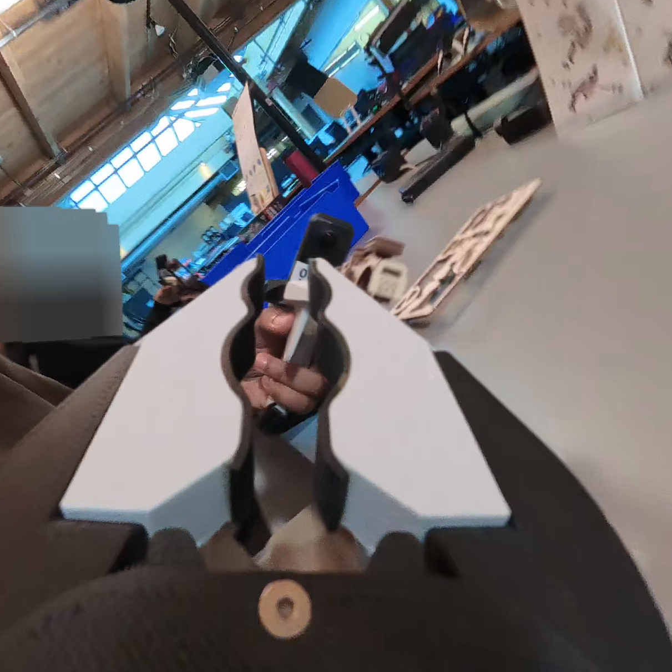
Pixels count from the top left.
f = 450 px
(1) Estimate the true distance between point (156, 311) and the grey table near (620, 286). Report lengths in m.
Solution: ~1.244 m.
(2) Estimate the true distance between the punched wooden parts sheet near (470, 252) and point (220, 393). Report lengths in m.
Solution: ~0.363 m.
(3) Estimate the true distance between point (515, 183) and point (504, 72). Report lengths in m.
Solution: ~2.255 m.
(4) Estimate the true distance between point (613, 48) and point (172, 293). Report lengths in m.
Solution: ~1.108 m.
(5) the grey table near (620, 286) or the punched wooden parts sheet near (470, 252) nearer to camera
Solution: The grey table.
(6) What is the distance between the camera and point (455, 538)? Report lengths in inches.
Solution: ~2.6 in.
